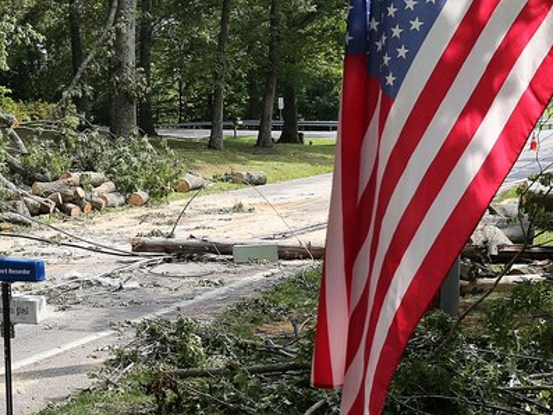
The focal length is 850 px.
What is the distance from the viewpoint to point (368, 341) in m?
3.49

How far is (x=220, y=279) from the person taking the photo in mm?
10588

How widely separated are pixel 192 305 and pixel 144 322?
1310 millimetres

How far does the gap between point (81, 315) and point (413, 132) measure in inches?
234

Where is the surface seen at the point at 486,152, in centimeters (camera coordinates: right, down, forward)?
(79, -21, 337)

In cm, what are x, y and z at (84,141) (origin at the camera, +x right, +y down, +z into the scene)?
(-438, -150, 1903)

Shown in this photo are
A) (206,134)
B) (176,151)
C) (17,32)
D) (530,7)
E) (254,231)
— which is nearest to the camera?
(530,7)

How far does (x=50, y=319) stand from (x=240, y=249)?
223 centimetres

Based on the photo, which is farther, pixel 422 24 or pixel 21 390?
pixel 21 390

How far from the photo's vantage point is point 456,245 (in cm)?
329

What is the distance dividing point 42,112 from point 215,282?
11317mm

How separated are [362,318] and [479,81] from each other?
3.46 feet

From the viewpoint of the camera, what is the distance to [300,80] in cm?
3775

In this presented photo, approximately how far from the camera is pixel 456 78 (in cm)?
345

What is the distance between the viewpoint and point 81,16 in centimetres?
3124

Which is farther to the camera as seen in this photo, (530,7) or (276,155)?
(276,155)

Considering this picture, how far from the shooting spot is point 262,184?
76.4 feet

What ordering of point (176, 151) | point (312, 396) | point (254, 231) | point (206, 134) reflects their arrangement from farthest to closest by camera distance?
1. point (206, 134)
2. point (176, 151)
3. point (254, 231)
4. point (312, 396)

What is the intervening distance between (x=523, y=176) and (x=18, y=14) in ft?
70.7

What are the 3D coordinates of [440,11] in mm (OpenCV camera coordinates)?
(658, -792, 3508)

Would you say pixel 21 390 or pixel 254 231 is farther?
pixel 254 231

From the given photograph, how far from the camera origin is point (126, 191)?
60.6 feet

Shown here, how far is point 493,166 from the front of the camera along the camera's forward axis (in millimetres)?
3345
